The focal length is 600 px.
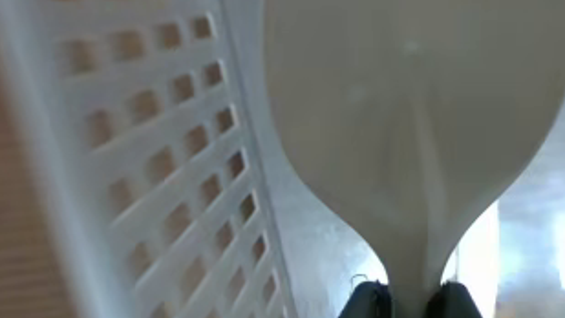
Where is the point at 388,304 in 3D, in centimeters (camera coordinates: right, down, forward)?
(1.6, 2.1, 8.8)

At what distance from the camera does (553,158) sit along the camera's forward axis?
0.18 m

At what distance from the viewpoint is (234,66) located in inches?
7.41

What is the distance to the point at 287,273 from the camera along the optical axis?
206 mm

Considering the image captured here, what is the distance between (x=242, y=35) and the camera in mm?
185

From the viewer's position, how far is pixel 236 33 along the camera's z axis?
0.19 metres

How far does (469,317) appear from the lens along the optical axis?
7.7 cm

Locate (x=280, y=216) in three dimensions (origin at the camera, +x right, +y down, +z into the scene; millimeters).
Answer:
(0, 18, 201)

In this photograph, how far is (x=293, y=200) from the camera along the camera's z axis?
0.649 feet

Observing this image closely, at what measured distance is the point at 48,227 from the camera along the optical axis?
0.711 feet

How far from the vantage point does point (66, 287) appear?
8.74 inches

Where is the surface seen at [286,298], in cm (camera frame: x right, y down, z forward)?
(0.2, 4.7, 20.8)
